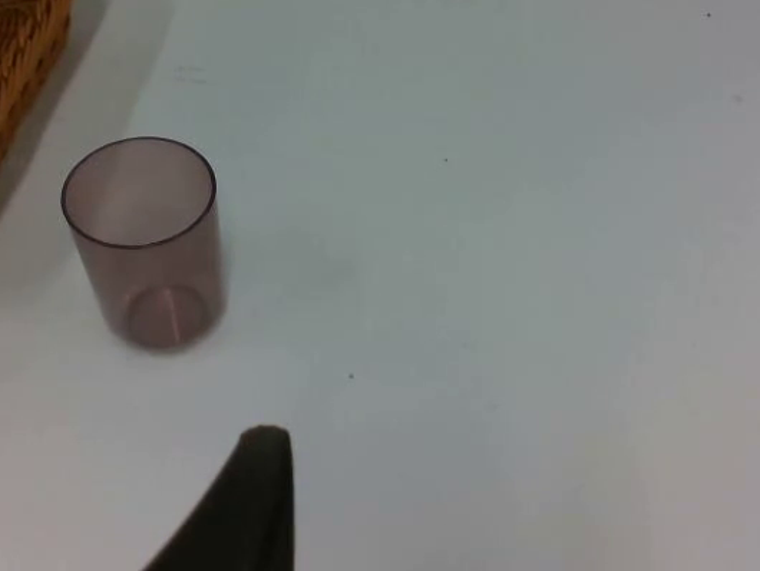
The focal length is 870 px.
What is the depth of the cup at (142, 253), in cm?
43.7
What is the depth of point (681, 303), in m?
0.479
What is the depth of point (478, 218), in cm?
51.7
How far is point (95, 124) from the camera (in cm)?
56.5
